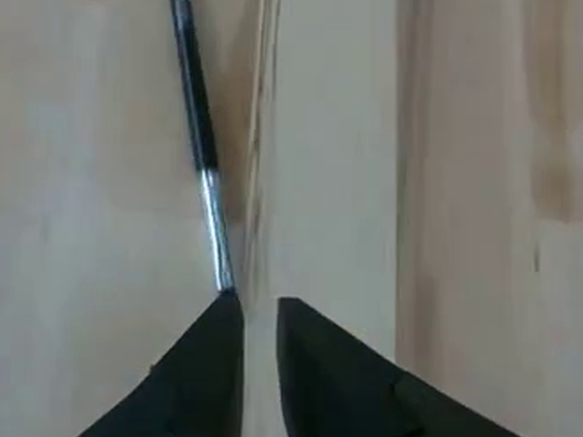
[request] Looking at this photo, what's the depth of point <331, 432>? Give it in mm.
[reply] Around 74 millimetres
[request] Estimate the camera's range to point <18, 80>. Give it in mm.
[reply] Around 146 millimetres
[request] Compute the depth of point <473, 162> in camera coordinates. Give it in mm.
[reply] Around 179 millimetres
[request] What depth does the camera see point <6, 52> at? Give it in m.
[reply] Around 0.146 metres
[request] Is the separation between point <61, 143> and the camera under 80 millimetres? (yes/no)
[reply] No
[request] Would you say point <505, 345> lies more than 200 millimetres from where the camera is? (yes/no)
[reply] No
